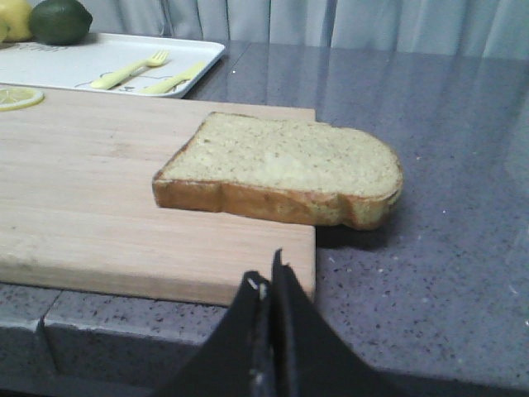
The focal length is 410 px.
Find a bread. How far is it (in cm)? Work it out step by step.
Location: (291, 171)
Endpoints: (171, 159), (403, 182)
Size in the image = sqrt((403 - 171)**2 + (182 - 159)**2) = 233 px
Actual size ~ 14.1 cm
Depth = focal length * actual size / size in the image = 410 * 14.1 / 233 = 24.8 cm
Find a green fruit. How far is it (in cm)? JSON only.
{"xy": [59, 22], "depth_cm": 58.9}
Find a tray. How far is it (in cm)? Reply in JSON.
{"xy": [31, 64], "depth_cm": 52.7}
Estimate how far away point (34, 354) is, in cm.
19.1
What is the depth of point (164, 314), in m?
0.19
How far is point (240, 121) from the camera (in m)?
0.31
